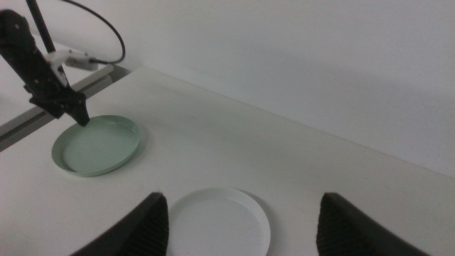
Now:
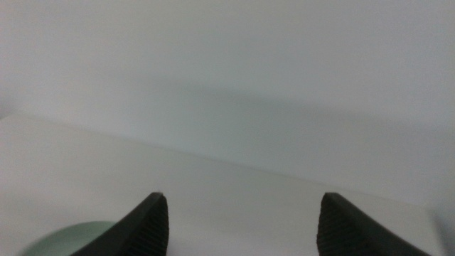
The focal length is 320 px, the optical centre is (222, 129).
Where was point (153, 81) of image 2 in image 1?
[263, 55]
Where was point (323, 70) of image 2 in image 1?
[452, 60]
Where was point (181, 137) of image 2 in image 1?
[286, 108]
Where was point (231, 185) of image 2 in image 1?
[332, 162]
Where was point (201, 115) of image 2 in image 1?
[308, 91]
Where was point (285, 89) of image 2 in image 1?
[404, 75]
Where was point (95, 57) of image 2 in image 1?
[211, 29]
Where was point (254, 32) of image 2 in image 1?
[377, 15]
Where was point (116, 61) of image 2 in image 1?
[231, 34]
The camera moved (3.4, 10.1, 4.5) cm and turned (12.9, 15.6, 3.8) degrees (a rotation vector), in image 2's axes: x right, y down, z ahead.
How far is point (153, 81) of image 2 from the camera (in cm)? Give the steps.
In image 1: (263, 55)
Lens distortion: small
Without the rotation = (263, 55) rotated by (-12.9, -15.6, -3.8) degrees = (173, 129)
Disparity in y = 129 - 81 = 48 px
Pixels from centre = 129 - 129 = 0 px
Depth = (focal length * move down - pixels from centre * move ahead) / disparity = (320 * 10.1 - 0 * 4.5) / 48 = (3232 - 0) / 48 = 3232 / 48 = 67.3 cm
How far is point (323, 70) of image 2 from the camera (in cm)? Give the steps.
In image 1: (452, 60)
Lens distortion: small
Without the rotation = (452, 60) rotated by (-12.9, -15.6, -3.8) degrees = (333, 128)
Disparity in y = 128 - 70 = 58 px
Pixels from centre = 128 - 129 = -1 px
Depth = (focal length * move down - pixels from centre * move ahead) / disparity = (320 * 10.1 - (-1) * 4.5) / 58 = (3232 - (-4.5)) / 58 = 3236.5 / 58 = 55.8 cm
